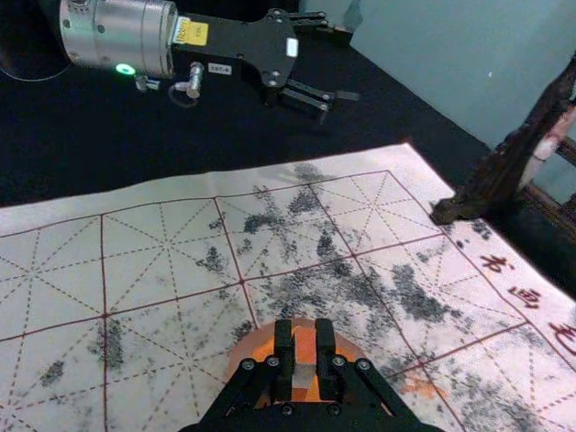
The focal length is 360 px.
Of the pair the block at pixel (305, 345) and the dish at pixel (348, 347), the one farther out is the dish.
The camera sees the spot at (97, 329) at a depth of two hundred forty-three millimetres.
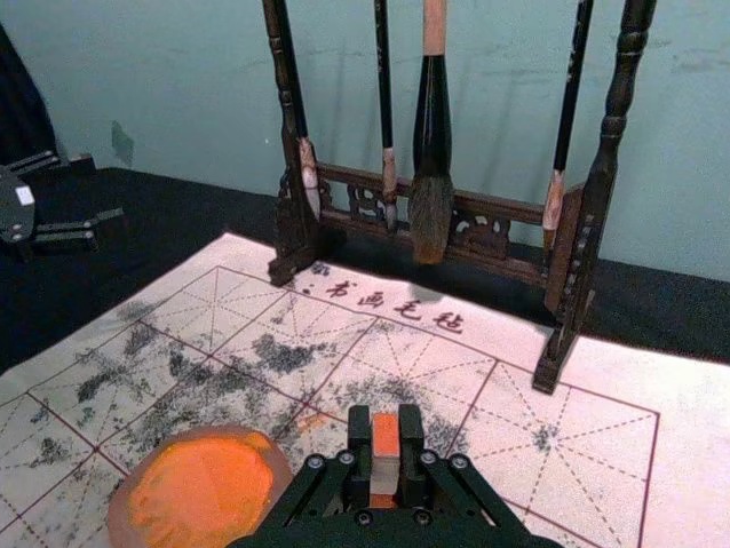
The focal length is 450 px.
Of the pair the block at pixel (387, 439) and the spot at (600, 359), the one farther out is the spot at (600, 359).
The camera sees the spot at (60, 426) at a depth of three hundred thirteen millimetres.
